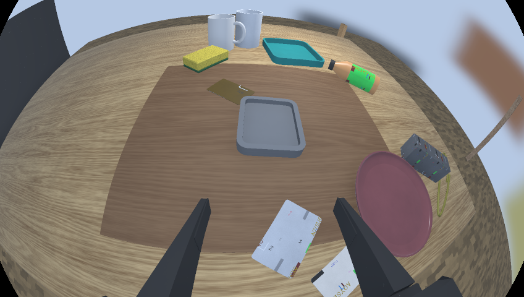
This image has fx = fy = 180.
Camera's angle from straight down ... 37°
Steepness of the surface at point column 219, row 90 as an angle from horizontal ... 0°
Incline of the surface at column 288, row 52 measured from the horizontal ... 0°
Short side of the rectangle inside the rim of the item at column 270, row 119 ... 3.3 inches
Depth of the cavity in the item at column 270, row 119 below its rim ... 0.4 inches
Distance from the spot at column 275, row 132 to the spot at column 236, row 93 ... 5.0 inches
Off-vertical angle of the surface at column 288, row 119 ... 90°
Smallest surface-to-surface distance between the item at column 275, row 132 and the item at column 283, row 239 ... 2.6 inches
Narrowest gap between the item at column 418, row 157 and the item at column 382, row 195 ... 0.4 inches
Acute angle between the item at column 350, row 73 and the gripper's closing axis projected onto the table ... 26°
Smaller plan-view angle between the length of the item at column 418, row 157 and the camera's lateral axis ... 27°
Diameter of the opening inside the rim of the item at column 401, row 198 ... 7.3 inches
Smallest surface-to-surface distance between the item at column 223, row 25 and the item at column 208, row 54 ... 0.6 inches
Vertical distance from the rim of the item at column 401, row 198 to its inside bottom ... 0.4 inches
